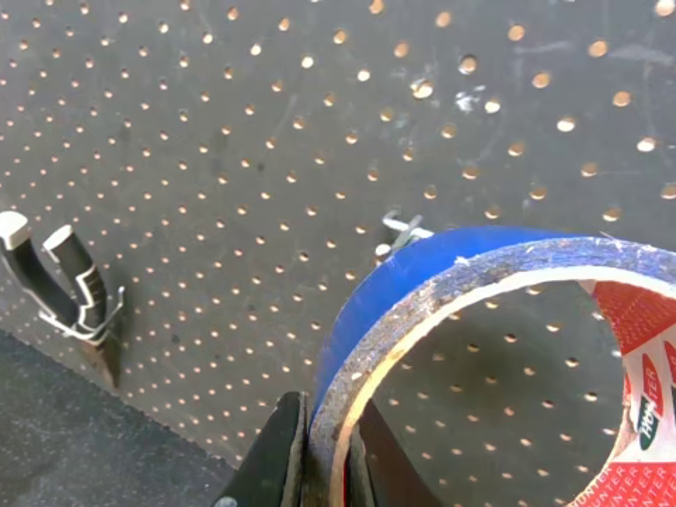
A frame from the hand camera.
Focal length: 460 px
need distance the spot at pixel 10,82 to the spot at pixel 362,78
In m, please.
around 0.232 m
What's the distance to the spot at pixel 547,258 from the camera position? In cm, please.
around 7.7 cm
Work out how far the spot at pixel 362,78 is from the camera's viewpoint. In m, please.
around 0.191 m
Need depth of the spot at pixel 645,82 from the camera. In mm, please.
around 151 mm
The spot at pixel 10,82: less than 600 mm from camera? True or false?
true
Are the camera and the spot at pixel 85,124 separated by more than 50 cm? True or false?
false
